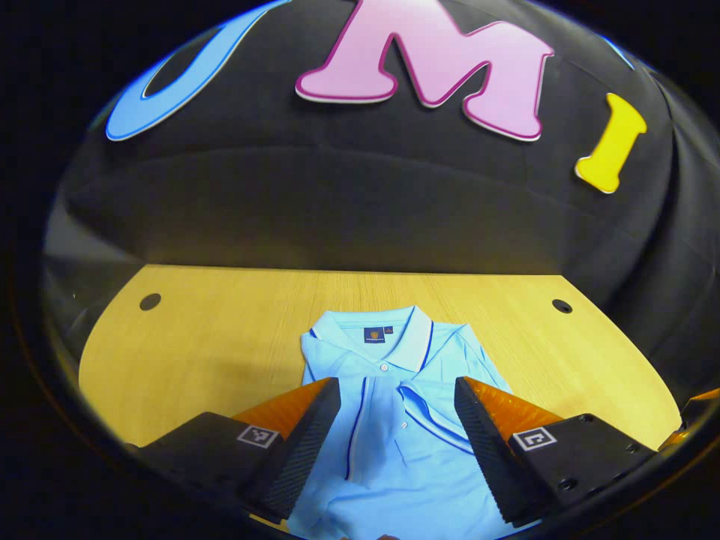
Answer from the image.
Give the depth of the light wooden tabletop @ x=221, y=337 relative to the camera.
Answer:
28.2 centimeters
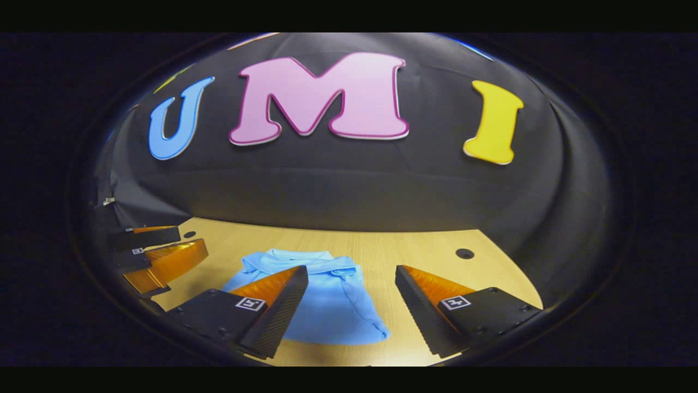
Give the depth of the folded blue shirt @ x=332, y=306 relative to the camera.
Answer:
24.9 centimeters
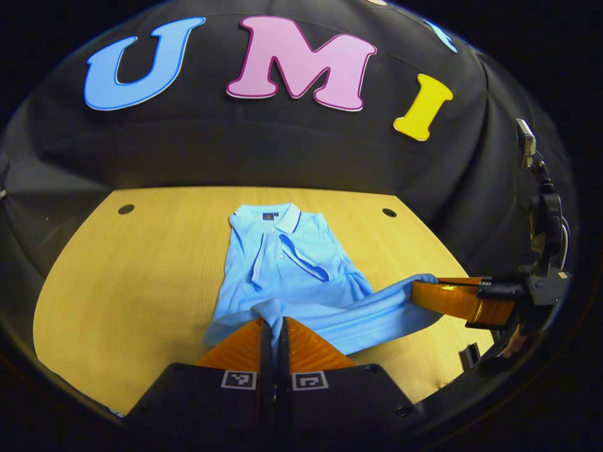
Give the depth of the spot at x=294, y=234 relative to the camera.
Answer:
44.7 centimeters
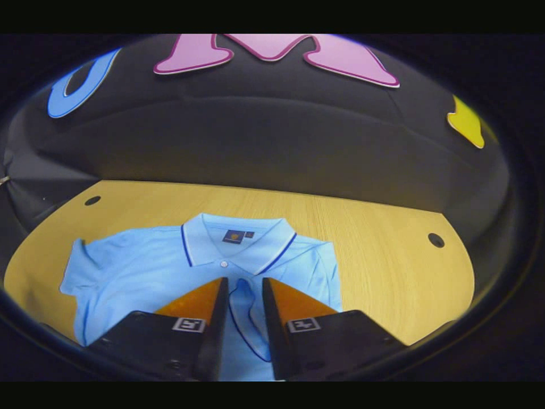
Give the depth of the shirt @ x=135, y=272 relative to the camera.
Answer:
16.7 centimeters
